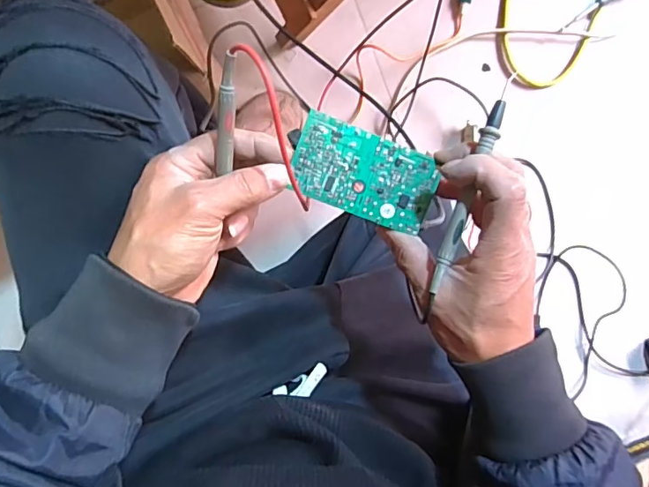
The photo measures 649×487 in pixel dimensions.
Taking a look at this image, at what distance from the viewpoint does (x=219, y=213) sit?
0.309 m

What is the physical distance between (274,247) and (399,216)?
1.827 feet

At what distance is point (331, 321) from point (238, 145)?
20.3 centimetres

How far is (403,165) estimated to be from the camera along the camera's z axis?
34.1cm

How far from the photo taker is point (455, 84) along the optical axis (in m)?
0.813

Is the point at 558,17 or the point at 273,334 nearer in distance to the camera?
the point at 273,334

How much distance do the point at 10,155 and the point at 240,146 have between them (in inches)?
5.62

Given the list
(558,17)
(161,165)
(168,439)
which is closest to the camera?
(161,165)

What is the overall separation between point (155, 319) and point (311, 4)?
22.15 inches

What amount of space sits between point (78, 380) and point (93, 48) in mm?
199

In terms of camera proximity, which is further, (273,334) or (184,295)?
(273,334)

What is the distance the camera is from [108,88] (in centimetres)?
32.2

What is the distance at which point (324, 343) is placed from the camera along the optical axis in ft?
1.454

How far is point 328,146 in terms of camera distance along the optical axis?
33.7cm

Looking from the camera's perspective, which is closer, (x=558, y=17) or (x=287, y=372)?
(x=287, y=372)

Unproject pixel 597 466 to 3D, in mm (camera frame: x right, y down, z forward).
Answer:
(167, 136, 300)

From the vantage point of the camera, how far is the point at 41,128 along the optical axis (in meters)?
0.312

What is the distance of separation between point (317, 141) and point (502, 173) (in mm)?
122

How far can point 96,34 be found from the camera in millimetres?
319

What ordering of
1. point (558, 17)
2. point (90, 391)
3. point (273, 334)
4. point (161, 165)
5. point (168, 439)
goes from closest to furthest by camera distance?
point (90, 391) → point (161, 165) → point (168, 439) → point (273, 334) → point (558, 17)

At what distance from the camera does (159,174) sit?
1.041 ft

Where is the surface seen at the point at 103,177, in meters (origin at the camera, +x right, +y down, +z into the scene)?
(-0.144, -0.043, 0.332)

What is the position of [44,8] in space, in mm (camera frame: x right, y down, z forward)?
(-171, -144, 313)
